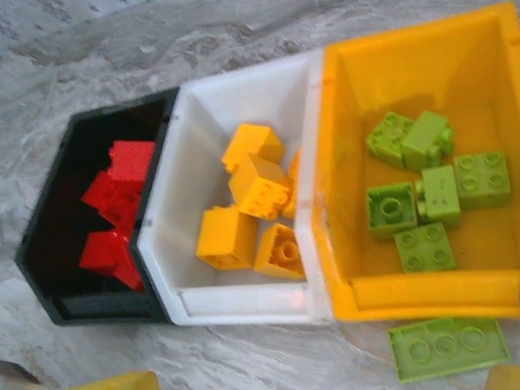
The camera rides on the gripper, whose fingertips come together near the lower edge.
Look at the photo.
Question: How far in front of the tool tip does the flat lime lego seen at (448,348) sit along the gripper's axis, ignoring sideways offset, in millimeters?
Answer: 112 millimetres

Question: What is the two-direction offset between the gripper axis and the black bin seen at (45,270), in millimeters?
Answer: 215 millimetres left / 81 millimetres down

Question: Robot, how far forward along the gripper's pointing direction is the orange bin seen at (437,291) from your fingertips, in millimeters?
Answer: 114 millimetres

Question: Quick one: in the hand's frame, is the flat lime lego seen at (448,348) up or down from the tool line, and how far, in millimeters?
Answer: 85 millimetres down

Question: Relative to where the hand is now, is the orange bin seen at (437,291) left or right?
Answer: right

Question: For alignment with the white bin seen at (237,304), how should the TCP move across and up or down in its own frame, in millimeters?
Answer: 54 millimetres left / 78 millimetres down

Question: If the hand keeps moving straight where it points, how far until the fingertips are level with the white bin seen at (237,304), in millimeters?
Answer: 147 millimetres

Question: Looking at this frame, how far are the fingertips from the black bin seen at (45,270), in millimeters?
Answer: 304 millimetres

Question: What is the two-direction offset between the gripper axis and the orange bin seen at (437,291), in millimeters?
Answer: 65 millimetres right / 47 millimetres down

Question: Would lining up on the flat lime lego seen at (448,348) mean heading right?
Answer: yes

